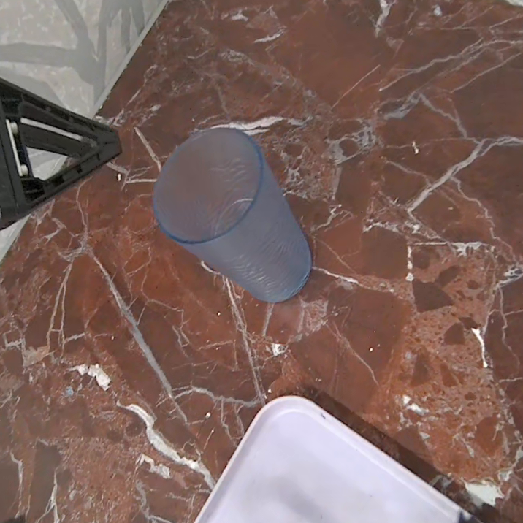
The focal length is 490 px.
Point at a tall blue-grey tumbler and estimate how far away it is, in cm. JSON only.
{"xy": [256, 234], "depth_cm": 32.3}
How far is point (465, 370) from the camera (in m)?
0.352
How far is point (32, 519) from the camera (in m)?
0.456
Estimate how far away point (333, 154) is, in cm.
46.3
